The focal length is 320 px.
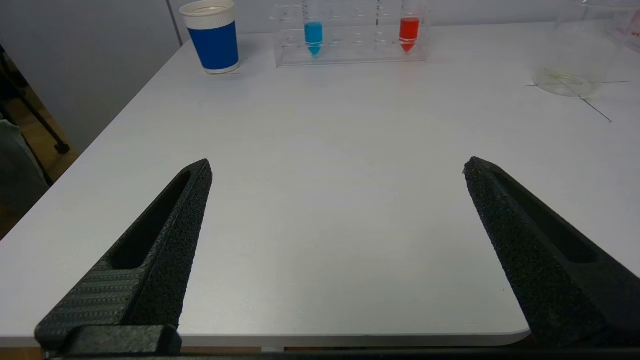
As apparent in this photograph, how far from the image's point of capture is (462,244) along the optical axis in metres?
0.250

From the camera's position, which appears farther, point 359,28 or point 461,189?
point 359,28

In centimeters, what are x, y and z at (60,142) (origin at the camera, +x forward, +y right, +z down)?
(168.9, -135.5, -18.7)

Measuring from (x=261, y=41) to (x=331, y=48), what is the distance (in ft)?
0.554

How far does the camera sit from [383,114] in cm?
39.5

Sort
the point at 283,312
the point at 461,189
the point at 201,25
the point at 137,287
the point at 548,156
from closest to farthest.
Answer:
the point at 137,287, the point at 283,312, the point at 461,189, the point at 548,156, the point at 201,25

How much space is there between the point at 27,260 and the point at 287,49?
42.4 centimetres

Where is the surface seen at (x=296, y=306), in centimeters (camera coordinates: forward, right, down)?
(22.0, -1.4, 8.8)

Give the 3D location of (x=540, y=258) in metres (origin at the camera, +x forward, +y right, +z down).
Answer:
(0.080, 0.056, 0.020)

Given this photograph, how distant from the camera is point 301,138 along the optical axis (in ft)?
1.200

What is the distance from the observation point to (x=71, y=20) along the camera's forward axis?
0.685 metres

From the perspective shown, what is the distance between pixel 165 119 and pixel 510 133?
1.354 feet

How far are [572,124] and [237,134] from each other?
381 millimetres

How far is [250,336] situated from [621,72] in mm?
576

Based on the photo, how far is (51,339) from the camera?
0.059 metres

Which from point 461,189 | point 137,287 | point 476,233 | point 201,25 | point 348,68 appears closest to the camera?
point 137,287

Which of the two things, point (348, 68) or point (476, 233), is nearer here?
point (476, 233)

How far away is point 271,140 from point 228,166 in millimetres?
59

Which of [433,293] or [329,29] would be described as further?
[329,29]

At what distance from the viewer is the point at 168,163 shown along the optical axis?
1.132 feet

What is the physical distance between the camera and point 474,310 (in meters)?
0.211

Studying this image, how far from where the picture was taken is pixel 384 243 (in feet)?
0.836

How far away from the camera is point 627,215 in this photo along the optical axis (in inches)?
10.30
